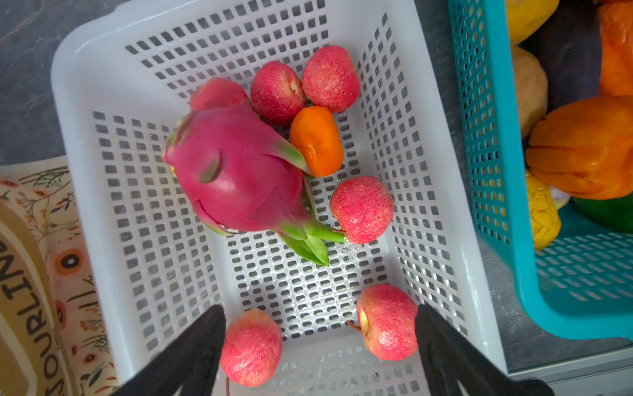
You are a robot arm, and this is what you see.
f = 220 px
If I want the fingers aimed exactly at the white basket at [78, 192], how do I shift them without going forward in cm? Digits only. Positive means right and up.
-17.5, 1.3
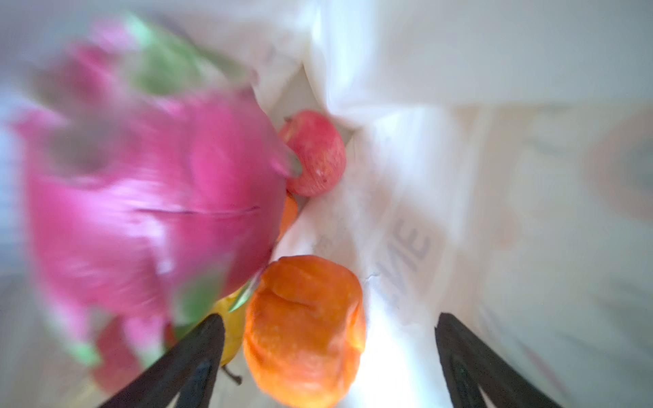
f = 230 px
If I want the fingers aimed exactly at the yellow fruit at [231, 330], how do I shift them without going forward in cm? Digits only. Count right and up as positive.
-5.8, -4.1
